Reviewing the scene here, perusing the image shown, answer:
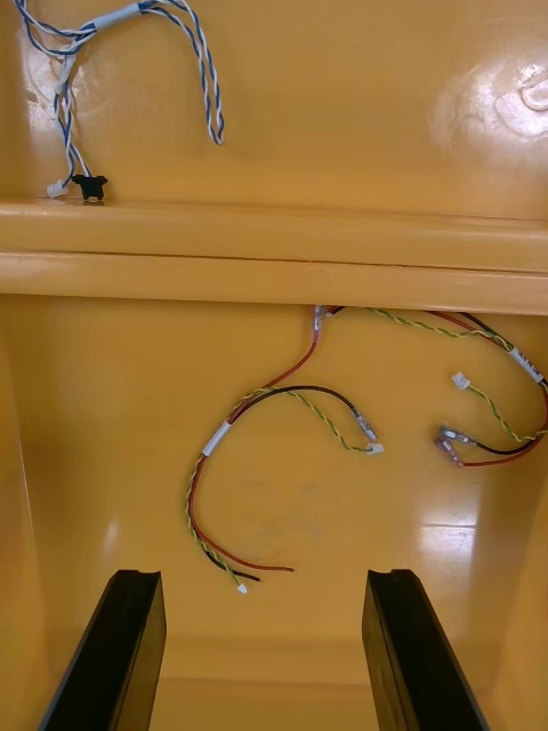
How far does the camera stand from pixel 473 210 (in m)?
0.21

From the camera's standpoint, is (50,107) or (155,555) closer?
(50,107)

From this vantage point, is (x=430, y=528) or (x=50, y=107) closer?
(x=50, y=107)

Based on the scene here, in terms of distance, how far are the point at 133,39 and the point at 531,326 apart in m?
0.23

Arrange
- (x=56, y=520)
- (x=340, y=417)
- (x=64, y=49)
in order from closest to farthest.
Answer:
(x=64, y=49) < (x=340, y=417) < (x=56, y=520)

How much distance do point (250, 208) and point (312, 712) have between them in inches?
12.62

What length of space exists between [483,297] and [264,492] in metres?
0.16

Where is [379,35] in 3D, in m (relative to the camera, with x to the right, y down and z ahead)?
(0.050, -0.141, 0.191)

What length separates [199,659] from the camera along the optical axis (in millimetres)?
300

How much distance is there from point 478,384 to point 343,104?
15.5cm

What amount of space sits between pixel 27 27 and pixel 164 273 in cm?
13.2

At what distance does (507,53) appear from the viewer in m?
0.19

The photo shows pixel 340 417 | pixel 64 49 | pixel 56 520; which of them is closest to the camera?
pixel 64 49

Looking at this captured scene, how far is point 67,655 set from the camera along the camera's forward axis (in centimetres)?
30.0

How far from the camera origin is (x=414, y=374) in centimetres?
23.9

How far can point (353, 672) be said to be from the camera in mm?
304

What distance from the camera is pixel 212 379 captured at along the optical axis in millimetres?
240

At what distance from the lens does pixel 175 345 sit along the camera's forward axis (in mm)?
234

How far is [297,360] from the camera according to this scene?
0.778 feet

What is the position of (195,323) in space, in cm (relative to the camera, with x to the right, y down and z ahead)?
(-3.5, -2.1, 23.1)

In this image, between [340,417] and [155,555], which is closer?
[340,417]

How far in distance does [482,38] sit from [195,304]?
173 millimetres

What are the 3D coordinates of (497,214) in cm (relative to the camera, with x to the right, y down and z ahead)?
(11.2, -7.2, 21.4)
